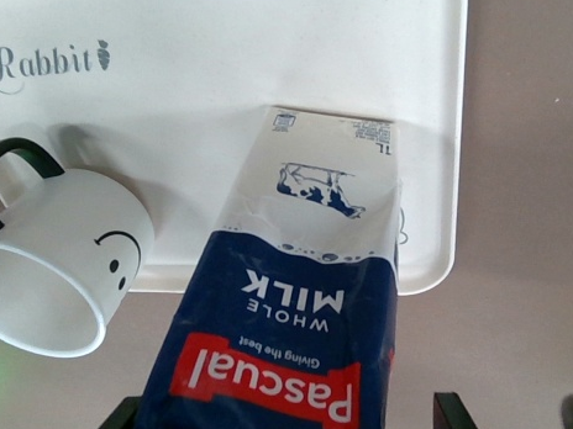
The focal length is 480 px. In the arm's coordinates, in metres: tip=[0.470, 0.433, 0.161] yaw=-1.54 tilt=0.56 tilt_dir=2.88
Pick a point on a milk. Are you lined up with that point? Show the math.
Milk: pixel (296, 300)
Spot straight below the gripper: (349, 165)
Error right in the image ≈ -0.001 m
Error up in the image ≈ 0.030 m (measured in the arm's xy plane; from this camera angle, the point appears below the landing spot)
Image right, in the arm's axes = (cos(yaw), sin(yaw)) = (cos(-1.54), sin(-1.54)) = (0.031, -1.000)
Image up, in the arm's axes = (-sin(yaw), cos(yaw)) = (1.000, 0.031)
Move = error right × image right + error up × image up = -0.001 × (0.031, -1.000) + 0.030 × (1.000, 0.031) = (0.030, 0.002) m
New position = tip + move = (0.470, 0.433) + (0.030, 0.002) = (0.500, 0.435) m
Distance to move = √(0.030² + 0.002²) = 0.030 m
Lined up (within 0.02 m)? 0.030 ≥ 0.02, so no
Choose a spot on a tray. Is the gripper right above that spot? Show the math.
Tray: pixel (236, 41)
Spot straight below the gripper: (349, 165)
Error right in the image ≈ -0.062 m
Error up in the image ≈ 0.073 m
Image right, in the arm's axes = (cos(yaw), sin(yaw)) = (cos(-1.54), sin(-1.54)) = (0.031, -1.000)
Image up, in the arm's axes = (-sin(yaw), cos(yaw)) = (1.000, 0.031)
Move = error right × image right + error up × image up = -0.062 × (0.031, -1.000) + 0.073 × (1.000, 0.031) = (0.071, 0.064) m
New position = tip + move = (0.470, 0.433) + (0.071, 0.064) = (0.541, 0.497) m
Distance to move = √(0.071² + 0.064²) = 0.096 m
Lined up (within 0.02 m)? 0.096 ≥ 0.02, so no
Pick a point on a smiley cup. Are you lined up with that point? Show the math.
Smiley cup: pixel (62, 269)
Spot straight below the gripper: (349, 165)
Error right in the image ≈ -0.142 m
Error up in the image ≈ -0.023 m
Image right, in the arm's axes = (cos(yaw), sin(yaw)) = (cos(-1.54), sin(-1.54)) = (0.031, -1.000)
Image up, in the arm's axes = (-sin(yaw), cos(yaw)) = (1.000, 0.031)
Move = error right × image right + error up × image up = -0.142 × (0.031, -1.000) + (-0.023) × (1.000, 0.031) = (-0.027, 0.141) m
New position = tip + move = (0.470, 0.433) + (-0.027, 0.141) = (0.443, 0.574) m
Distance to move = √((-0.027)² + 0.141²) = 0.144 m
Lined up (within 0.02 m)? 0.144 ≥ 0.02, so no
